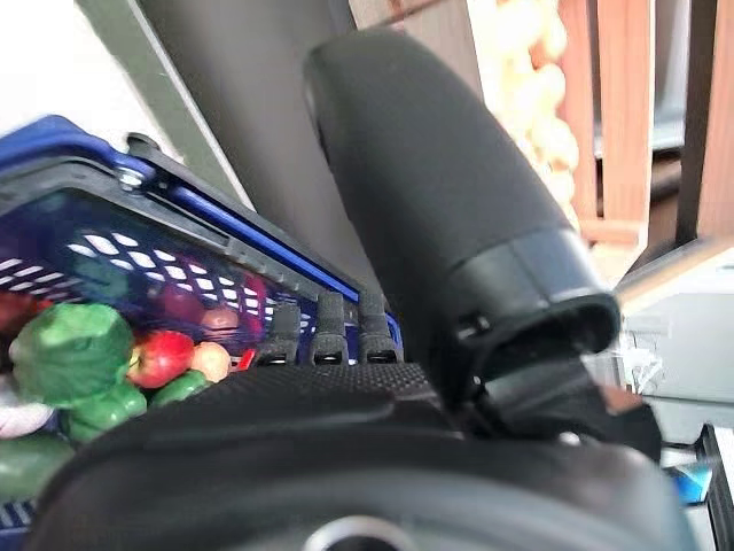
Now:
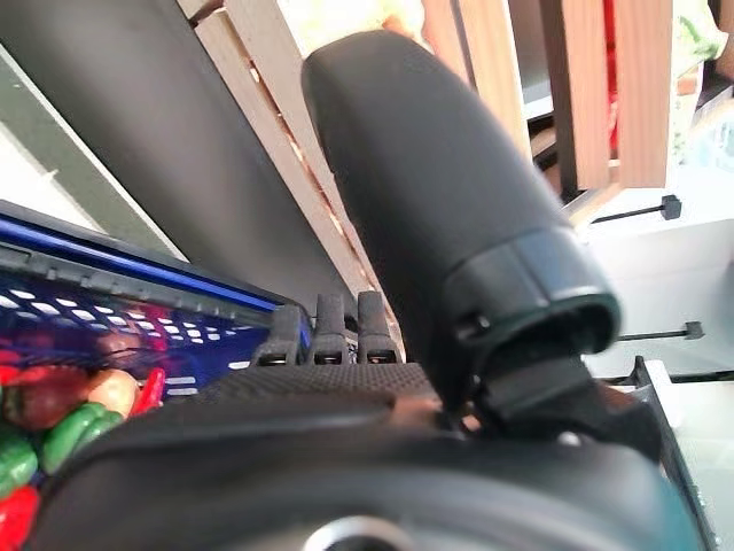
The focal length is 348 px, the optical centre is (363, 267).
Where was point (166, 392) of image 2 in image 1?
hidden
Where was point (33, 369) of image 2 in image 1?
[154, 331]
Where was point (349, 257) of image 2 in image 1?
hidden
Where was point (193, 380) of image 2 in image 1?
hidden
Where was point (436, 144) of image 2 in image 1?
on the gripper
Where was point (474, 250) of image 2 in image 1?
on the gripper
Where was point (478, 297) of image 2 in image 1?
on the gripper
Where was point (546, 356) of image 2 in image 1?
on the gripper
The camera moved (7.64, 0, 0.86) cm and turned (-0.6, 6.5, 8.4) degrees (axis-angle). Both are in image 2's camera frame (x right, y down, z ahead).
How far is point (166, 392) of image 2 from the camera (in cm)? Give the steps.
In image 1: hidden, so can't triangulate
Estimated depth ≈ 45.4 cm
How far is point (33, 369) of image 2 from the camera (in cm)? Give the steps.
In image 1: (154, 331)
Lens distortion: small
Corrected for the turn = (154, 331) rotated by (0.6, -6.5, -8.4) degrees = (110, 367)
Shift in x = 110 − 33 = 77 px
Pixels from centre = 110 − 363 = -253 px
Depth = (focal length × move right − pixels from centre × move ahead) ÷ shift = (348 × 7.64 − (-253) × 0.86) ÷ 77 = (2658.72 − (-217.58)) ÷ 77 = 2876.3 ÷ 77 = 37.4 cm
